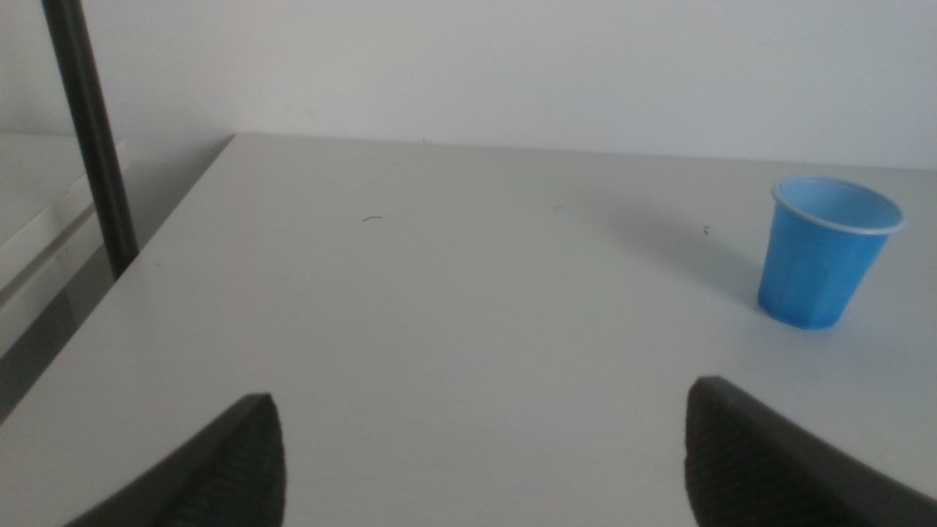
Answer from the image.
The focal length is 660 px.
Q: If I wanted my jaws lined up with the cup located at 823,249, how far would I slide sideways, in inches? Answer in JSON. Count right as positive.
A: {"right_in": 8}
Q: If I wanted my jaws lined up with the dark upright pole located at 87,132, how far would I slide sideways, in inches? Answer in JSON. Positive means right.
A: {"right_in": -9}
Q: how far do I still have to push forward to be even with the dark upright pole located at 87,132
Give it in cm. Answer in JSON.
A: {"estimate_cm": 28}
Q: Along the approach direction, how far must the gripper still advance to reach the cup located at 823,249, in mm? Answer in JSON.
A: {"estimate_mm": 255}
